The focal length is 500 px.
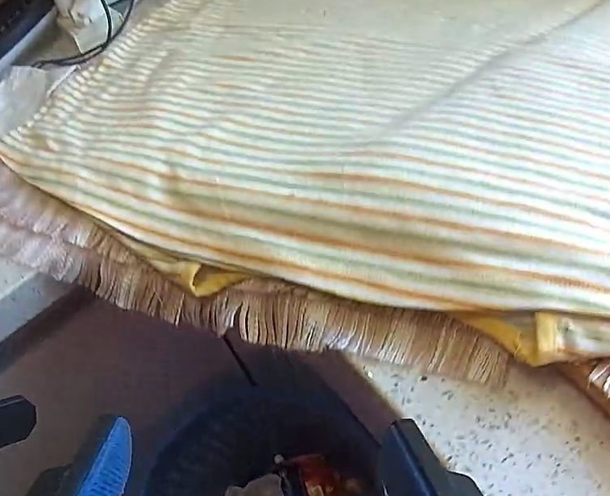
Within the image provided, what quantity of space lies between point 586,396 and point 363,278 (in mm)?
113

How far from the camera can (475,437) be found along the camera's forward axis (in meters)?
0.18

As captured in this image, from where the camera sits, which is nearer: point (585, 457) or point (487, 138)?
point (585, 457)

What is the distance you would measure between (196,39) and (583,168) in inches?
12.67

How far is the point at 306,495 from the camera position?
582 millimetres

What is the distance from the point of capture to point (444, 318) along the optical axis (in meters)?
0.21

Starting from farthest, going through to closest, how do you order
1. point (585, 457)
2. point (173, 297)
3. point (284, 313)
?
1. point (173, 297)
2. point (284, 313)
3. point (585, 457)

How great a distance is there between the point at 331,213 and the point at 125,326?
23.1cm

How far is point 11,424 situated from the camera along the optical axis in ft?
0.49

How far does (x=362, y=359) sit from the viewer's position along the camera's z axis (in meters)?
0.21

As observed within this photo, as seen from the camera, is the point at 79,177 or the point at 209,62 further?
the point at 209,62

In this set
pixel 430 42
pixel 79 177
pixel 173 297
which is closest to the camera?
pixel 173 297

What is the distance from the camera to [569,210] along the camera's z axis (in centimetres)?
20.6

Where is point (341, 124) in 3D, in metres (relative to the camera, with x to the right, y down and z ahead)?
(0.022, -0.073, 0.288)

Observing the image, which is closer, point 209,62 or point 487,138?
point 487,138

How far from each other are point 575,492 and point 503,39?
0.997 ft

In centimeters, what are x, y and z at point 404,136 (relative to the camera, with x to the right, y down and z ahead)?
(5.3, -5.9, 25.6)

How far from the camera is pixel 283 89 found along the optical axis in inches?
12.77

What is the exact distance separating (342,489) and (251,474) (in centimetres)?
12.3

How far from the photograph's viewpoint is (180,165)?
0.943ft

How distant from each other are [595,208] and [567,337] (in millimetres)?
70

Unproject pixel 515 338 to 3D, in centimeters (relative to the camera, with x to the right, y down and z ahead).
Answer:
(8.5, 3.5, 18.5)

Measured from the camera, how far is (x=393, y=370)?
204 mm
